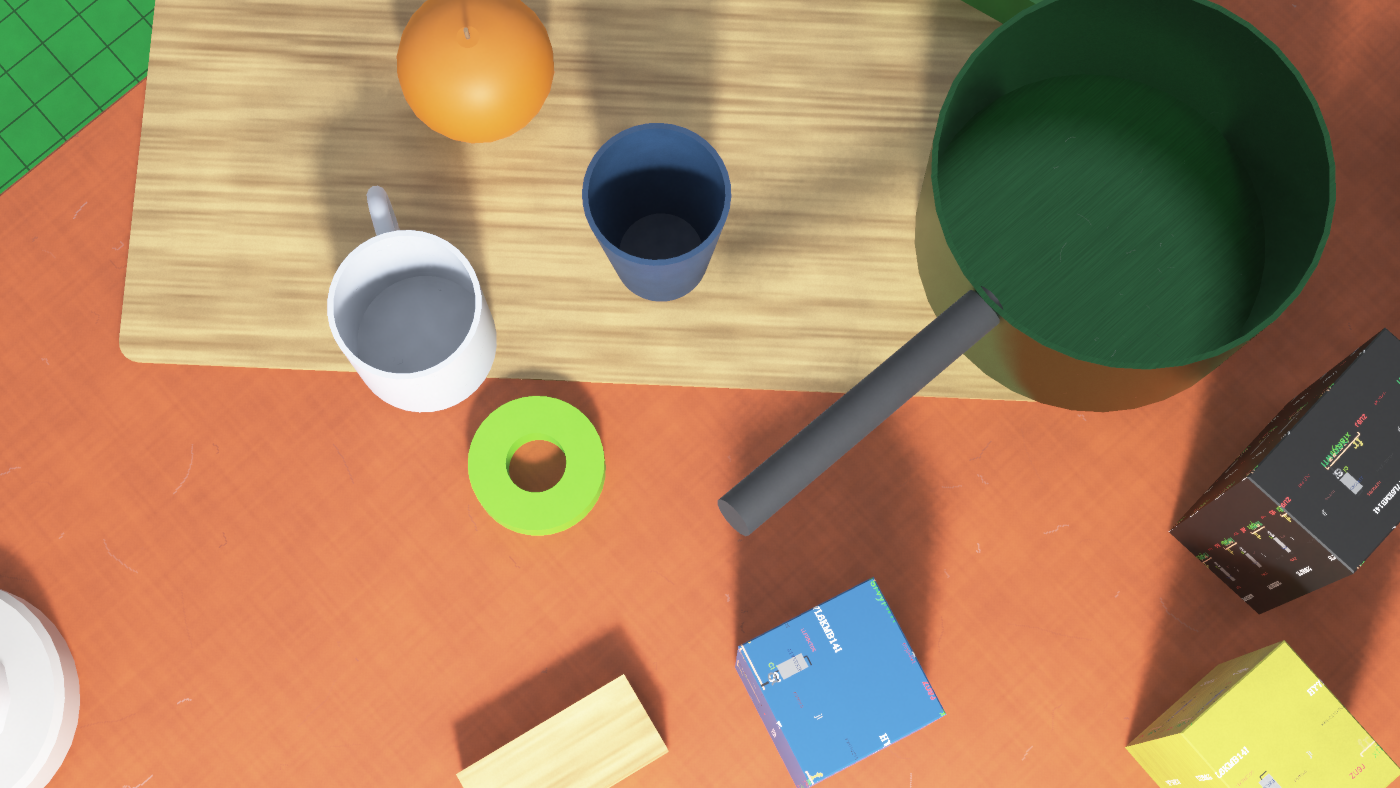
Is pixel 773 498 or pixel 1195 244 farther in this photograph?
pixel 1195 244

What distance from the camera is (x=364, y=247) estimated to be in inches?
42.13

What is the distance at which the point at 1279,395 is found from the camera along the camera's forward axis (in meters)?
1.14

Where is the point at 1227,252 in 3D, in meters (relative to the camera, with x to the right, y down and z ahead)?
(0.287, -0.077, 1.147)

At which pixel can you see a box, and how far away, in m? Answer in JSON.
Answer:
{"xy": [837, 684], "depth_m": 0.987}

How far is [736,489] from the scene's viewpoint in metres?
0.98

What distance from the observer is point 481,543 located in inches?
44.12

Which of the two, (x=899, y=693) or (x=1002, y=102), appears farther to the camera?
(x=1002, y=102)

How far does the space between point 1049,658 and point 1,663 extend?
0.54 meters

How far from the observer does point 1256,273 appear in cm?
114.5

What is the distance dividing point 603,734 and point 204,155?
0.39 m

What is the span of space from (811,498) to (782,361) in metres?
0.08

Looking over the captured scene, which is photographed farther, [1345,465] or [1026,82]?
[1026,82]

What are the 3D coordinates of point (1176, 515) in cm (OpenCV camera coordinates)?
(25.4, 6.5, 112.3)

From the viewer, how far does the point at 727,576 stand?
111.6 centimetres

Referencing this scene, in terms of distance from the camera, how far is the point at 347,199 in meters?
1.16

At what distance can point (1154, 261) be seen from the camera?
114.6 cm

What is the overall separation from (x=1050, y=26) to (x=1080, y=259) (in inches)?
5.18
